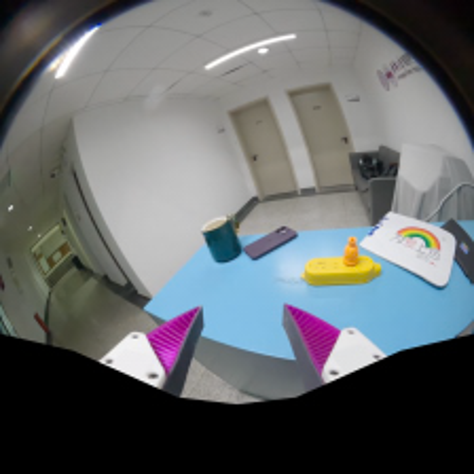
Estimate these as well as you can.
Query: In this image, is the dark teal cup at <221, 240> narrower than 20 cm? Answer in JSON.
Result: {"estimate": true}
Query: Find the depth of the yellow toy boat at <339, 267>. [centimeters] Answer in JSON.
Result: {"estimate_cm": 32.9}
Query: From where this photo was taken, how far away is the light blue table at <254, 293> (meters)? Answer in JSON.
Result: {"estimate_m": 0.403}
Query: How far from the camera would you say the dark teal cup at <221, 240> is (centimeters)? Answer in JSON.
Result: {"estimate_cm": 52.7}
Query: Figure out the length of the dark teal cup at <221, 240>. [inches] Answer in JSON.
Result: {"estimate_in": 5.3}
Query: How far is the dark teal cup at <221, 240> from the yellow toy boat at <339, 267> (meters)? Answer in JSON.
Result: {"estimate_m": 0.325}
